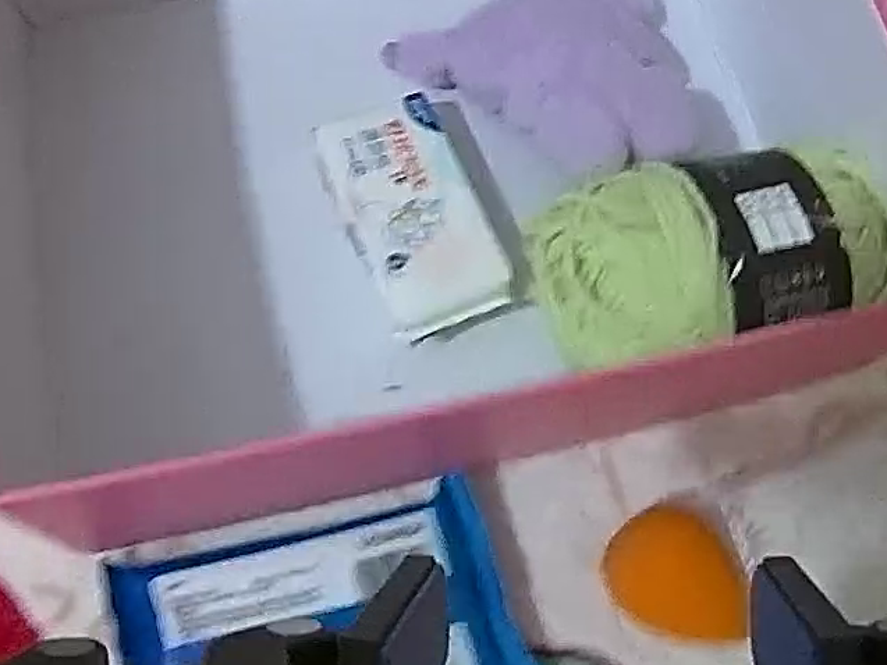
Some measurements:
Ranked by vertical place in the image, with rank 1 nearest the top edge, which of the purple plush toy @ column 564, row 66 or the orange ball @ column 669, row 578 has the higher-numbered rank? the orange ball
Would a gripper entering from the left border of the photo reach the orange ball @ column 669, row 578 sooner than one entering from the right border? no
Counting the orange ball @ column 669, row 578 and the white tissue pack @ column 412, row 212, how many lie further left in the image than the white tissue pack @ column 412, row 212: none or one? none
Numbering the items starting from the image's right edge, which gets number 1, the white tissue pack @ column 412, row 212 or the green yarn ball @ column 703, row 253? the green yarn ball
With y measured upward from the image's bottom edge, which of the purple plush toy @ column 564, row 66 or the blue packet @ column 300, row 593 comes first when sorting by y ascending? the blue packet
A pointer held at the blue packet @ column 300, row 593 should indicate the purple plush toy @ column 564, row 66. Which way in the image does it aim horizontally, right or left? right
